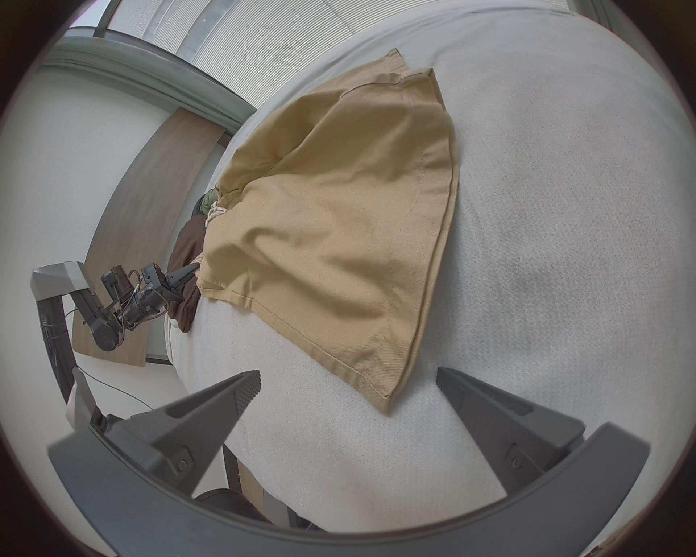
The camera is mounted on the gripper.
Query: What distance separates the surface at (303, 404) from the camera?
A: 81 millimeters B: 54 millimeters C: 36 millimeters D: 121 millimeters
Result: D
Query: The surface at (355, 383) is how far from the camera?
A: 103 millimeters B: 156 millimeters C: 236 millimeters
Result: A
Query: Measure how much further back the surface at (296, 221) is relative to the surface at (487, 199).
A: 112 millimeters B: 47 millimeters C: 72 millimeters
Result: C
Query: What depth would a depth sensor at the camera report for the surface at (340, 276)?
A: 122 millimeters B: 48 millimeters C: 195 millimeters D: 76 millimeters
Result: A
